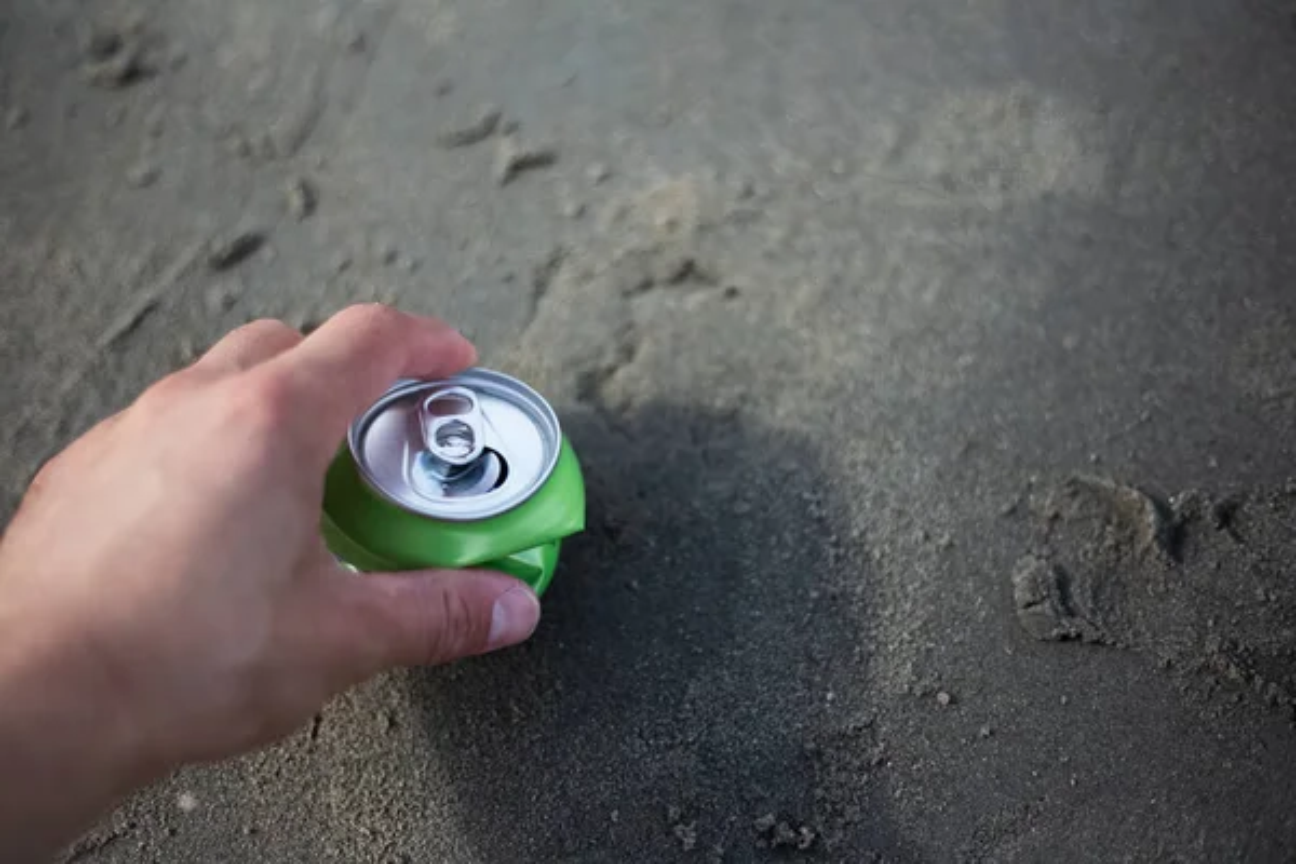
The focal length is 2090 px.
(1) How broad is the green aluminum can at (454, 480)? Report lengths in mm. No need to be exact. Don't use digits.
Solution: Sixty-four millimetres.
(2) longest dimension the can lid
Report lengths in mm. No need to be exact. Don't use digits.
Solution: Fifty-three millimetres.
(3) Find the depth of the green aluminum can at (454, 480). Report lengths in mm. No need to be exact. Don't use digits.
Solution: Five hundred twenty-eight millimetres.
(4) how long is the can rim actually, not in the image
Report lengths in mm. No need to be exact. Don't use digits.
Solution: Fifty-six millimetres.
